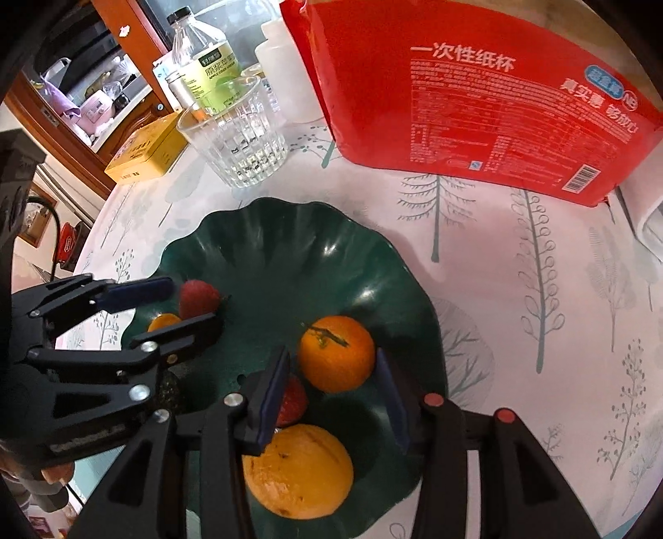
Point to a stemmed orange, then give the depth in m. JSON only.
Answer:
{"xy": [336, 353], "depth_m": 0.103}

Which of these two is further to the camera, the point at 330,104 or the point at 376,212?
the point at 376,212

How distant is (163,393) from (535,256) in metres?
0.270

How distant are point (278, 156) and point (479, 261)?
0.193 m

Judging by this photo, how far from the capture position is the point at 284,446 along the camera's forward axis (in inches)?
3.78

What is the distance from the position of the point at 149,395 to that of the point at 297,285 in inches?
4.50

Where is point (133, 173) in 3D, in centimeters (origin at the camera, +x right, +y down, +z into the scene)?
(-31.4, -17.5, 27.7)

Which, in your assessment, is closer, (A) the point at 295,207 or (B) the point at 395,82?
(B) the point at 395,82

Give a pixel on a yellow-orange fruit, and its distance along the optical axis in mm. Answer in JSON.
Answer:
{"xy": [298, 471], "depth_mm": 87}

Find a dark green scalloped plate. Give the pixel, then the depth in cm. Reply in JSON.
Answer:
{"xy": [289, 248], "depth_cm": 16.8}

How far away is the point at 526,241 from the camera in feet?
0.486

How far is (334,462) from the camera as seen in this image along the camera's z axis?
0.093 metres

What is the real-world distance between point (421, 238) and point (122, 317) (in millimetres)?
299

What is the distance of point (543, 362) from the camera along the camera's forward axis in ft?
0.390

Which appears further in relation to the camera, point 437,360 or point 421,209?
point 421,209

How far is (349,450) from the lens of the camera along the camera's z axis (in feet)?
0.399

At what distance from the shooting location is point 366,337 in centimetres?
11.1

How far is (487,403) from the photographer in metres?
0.121

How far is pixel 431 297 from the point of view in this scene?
0.152 meters

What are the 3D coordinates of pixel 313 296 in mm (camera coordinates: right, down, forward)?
(-12, 7, 160)
